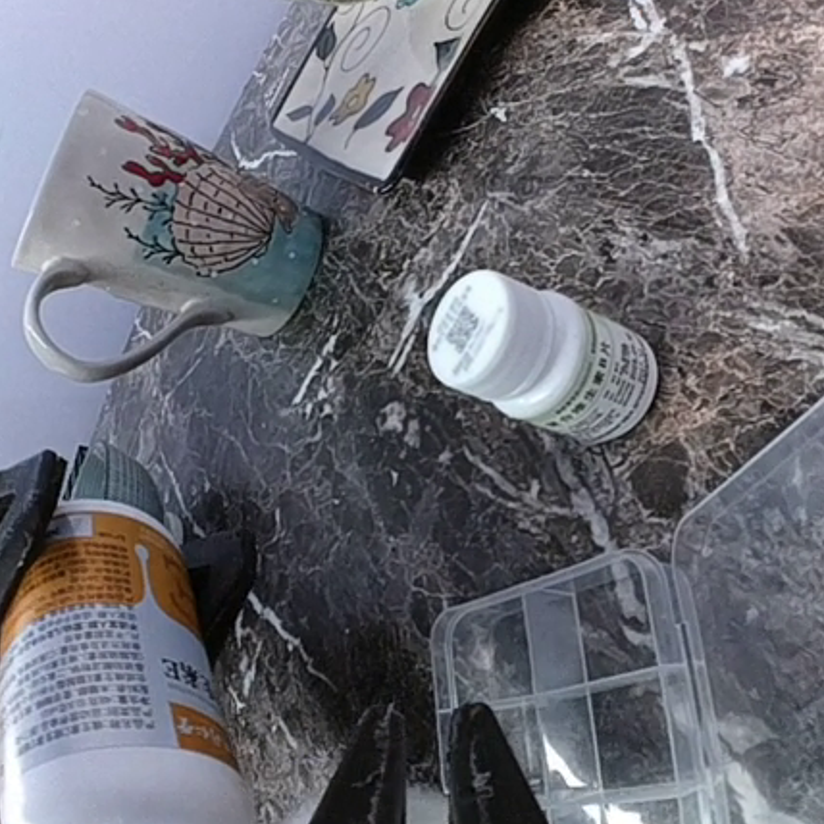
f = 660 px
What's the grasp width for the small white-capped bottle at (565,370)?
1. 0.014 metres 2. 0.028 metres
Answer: 2. 0.028 metres
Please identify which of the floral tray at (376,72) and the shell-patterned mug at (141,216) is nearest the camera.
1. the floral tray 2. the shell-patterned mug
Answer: 2. the shell-patterned mug
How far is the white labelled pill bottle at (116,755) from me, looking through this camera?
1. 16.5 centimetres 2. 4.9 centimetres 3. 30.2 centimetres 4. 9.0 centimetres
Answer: 4. 9.0 centimetres
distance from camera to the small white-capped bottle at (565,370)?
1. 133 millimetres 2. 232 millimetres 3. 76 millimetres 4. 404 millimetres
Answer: 1. 133 millimetres
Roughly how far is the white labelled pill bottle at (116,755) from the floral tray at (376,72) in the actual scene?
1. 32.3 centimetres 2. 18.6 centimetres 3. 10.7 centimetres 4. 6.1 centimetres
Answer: 1. 32.3 centimetres
